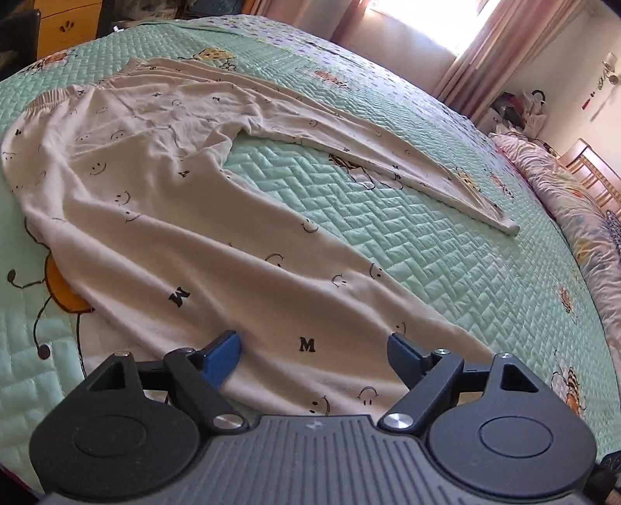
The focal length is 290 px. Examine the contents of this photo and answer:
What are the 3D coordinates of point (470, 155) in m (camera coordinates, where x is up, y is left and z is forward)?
(0.333, -0.462, 0.726)

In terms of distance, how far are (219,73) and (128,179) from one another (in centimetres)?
29.4

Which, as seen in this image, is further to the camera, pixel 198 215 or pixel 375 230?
pixel 375 230

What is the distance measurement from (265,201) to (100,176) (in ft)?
0.453

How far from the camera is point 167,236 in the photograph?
0.157 m

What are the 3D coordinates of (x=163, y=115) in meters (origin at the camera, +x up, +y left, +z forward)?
(0.161, 0.159, 0.244)

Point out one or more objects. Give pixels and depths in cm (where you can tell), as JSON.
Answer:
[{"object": "bright window", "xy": [432, 17]}, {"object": "waistband", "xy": [51, 97]}, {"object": "green quilt", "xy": [388, 241], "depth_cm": 27.0}]

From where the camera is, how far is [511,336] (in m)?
0.275

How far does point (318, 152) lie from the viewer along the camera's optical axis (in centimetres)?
32.1

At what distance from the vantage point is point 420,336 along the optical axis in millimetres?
207

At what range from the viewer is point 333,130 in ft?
1.199

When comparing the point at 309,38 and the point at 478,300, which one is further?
the point at 309,38

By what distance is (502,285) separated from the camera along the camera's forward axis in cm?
33.2

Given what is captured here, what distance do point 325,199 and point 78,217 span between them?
8.28 inches

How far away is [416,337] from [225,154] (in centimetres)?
21.6

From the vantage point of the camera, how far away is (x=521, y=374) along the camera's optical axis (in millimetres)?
68

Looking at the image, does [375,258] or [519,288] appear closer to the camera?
[375,258]

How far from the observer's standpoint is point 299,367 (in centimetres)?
15.4
